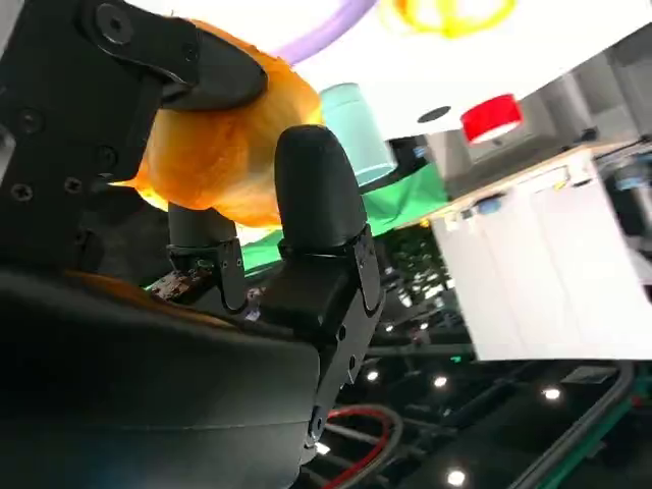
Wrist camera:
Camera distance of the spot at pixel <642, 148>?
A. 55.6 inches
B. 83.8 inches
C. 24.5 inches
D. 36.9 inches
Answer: B
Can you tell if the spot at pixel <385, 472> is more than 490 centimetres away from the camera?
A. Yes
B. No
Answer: B
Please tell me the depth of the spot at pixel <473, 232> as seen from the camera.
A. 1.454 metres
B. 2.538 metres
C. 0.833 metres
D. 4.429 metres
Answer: B
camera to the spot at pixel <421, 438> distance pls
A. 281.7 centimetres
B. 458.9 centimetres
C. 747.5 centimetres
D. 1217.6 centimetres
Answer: A
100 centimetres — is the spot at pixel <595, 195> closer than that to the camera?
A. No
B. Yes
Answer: A
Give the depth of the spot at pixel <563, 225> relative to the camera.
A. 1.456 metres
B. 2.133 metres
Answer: B
